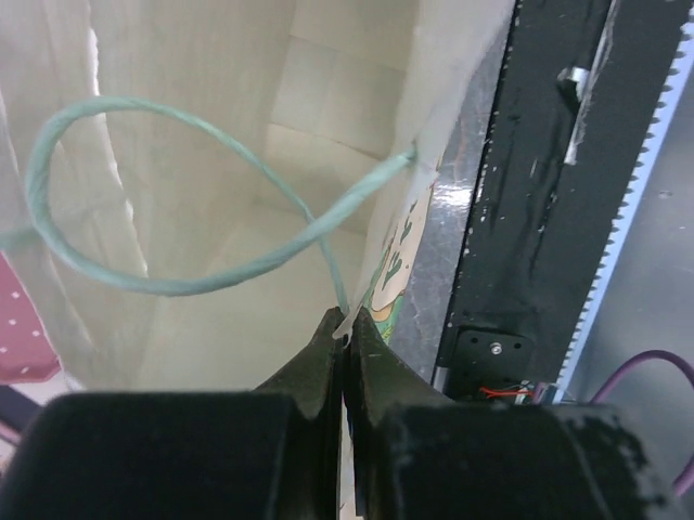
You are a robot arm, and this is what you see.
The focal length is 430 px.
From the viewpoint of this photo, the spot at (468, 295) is 386mm away.
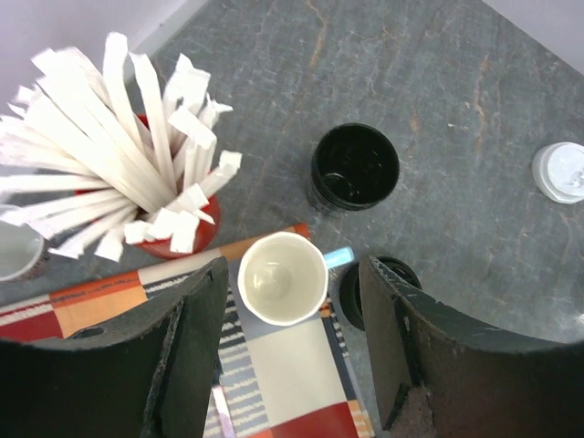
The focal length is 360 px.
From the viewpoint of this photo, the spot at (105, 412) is 60mm away.
